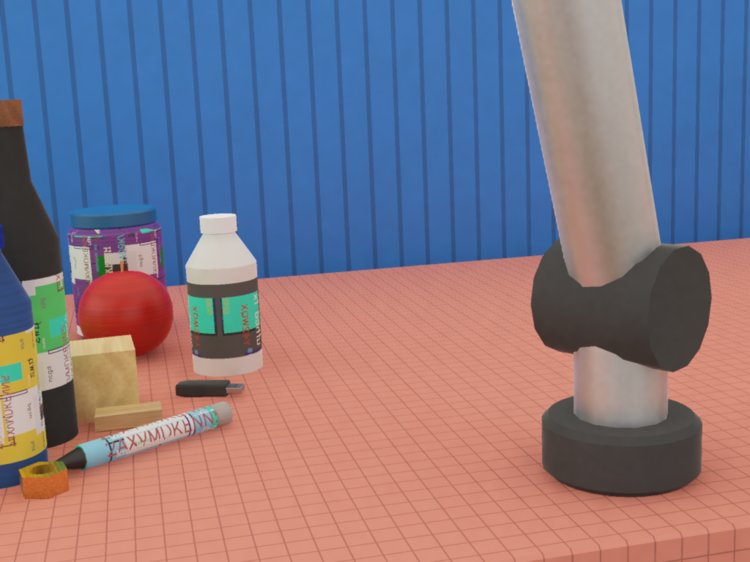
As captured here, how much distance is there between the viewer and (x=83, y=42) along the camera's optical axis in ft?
4.127

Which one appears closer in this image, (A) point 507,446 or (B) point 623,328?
(B) point 623,328

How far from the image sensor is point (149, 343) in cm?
89.9

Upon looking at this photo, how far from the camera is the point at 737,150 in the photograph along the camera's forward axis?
1.495 m

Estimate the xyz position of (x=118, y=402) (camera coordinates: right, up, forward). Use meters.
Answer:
(-0.186, -0.088, 0.741)

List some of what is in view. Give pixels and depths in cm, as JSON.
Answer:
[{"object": "nut", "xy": [44, 480], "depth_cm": 59.6}, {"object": "cube", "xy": [103, 375], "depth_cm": 73.5}]

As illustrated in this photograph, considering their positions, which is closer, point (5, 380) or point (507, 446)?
point (5, 380)

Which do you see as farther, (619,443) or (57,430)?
(57,430)

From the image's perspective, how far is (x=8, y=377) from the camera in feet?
2.000

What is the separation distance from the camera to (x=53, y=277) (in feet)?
2.227

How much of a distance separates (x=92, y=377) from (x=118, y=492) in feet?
0.492

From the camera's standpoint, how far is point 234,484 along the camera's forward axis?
608mm

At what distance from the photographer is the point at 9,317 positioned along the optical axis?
0.606 meters

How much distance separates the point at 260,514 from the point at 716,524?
242 millimetres

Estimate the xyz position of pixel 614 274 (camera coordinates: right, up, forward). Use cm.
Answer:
(13.0, 0.4, 55.2)

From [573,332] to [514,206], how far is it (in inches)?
34.12

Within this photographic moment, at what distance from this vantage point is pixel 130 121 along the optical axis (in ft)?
4.222

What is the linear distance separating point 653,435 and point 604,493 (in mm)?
43
